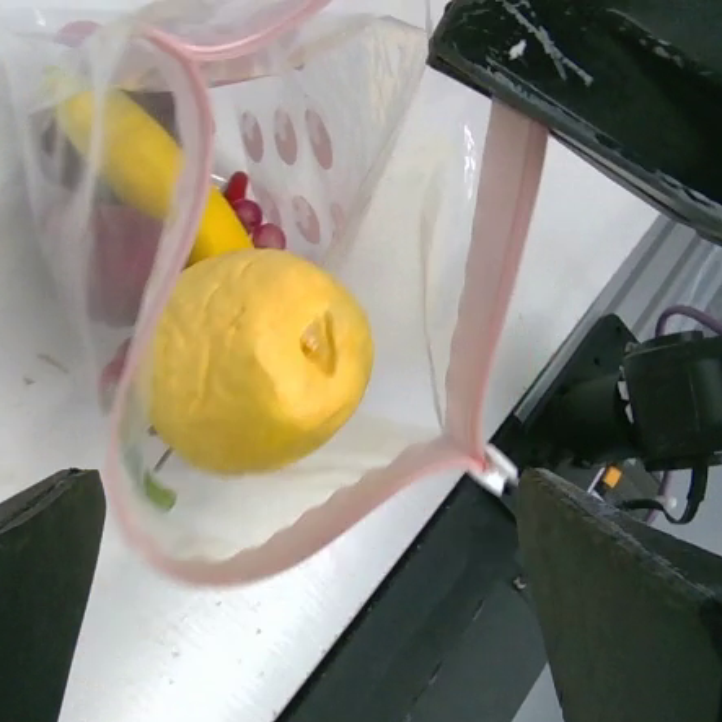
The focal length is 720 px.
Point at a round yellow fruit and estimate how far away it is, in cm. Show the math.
Location: (261, 362)
Edge pixels: (208, 471), (306, 261)
Apparent size = sqrt((306 - 208)^2 + (471 - 261)^2) = 232 px
Actual size ≈ 7.5 cm
Distance = focal length * actual size / apparent size = 720 * 7.5 / 232 = 23.3 cm
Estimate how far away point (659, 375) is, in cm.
42.6
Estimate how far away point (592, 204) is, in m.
0.586
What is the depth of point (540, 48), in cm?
15.6
